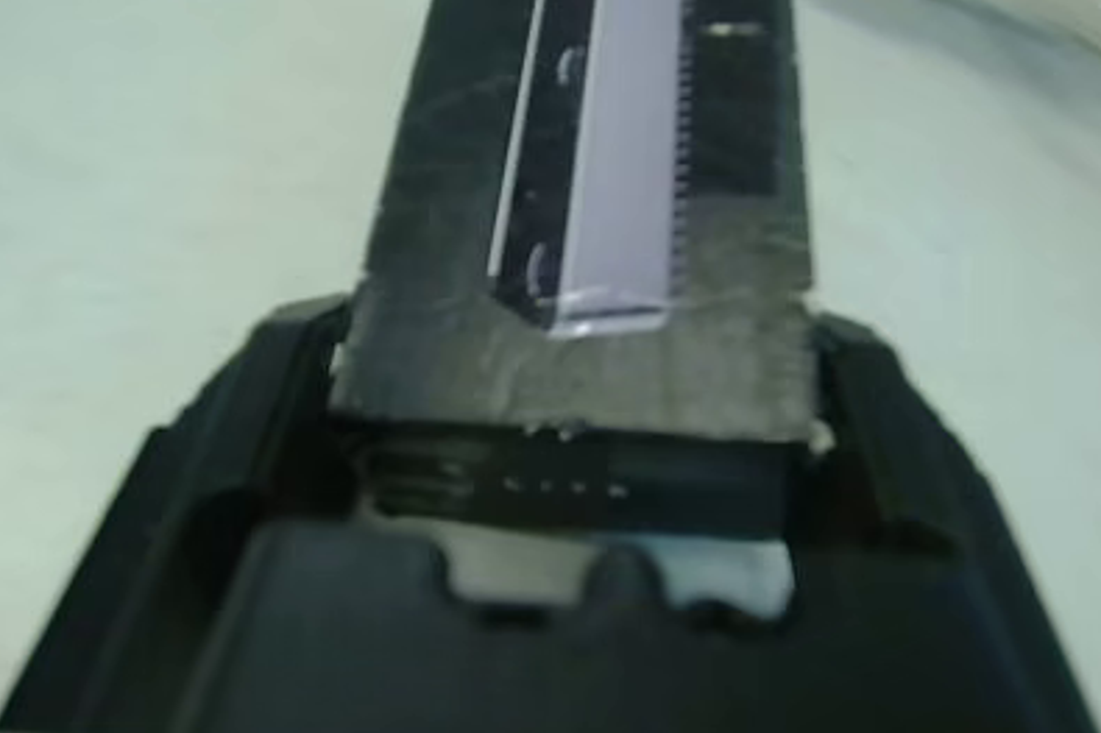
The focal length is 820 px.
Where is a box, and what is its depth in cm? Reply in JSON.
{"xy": [581, 344], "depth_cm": 9.5}
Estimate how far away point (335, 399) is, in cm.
9.2
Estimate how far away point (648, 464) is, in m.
0.093
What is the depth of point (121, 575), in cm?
7.0
